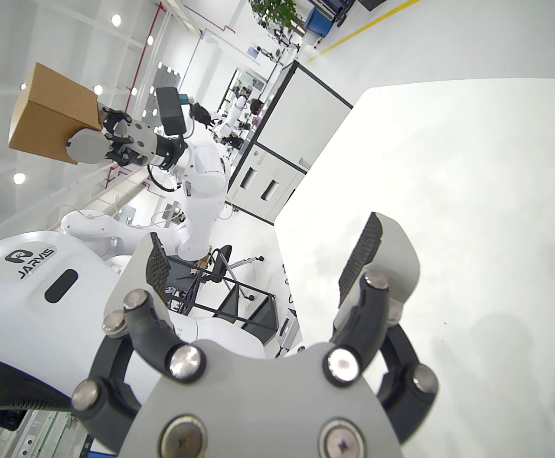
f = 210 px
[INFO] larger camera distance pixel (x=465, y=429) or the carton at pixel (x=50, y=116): The carton at pixel (x=50, y=116).
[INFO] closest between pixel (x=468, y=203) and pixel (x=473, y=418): Pixel (x=473, y=418).
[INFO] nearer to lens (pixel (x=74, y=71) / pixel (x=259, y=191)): Pixel (x=259, y=191).
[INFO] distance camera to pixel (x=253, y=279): 254 centimetres.
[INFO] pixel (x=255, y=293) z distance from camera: 226 centimetres.
